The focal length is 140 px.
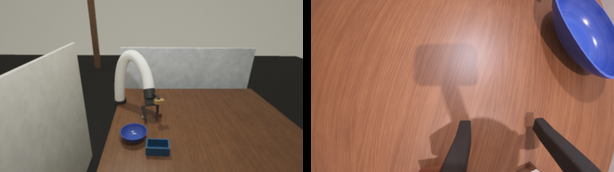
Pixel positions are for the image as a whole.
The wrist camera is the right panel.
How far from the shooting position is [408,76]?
0.418ft

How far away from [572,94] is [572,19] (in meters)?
0.113

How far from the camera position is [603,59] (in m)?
0.119

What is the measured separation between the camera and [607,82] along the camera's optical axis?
0.131 metres

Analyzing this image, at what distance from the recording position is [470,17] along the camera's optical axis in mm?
141

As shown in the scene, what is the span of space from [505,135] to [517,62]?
0.238 ft

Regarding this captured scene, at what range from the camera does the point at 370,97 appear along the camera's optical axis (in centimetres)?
12.3

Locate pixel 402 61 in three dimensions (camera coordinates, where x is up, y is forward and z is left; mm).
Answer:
(25, 130, 60)

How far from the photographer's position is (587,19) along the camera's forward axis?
13.2 centimetres

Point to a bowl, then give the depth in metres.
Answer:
(587, 33), 0.139 metres

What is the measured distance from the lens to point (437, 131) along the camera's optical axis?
0.118 meters

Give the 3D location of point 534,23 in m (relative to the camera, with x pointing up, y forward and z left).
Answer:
(0.077, 0.142, -0.087)

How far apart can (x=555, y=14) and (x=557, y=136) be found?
114 mm

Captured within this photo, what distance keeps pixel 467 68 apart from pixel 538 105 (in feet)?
0.260

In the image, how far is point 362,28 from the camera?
139mm
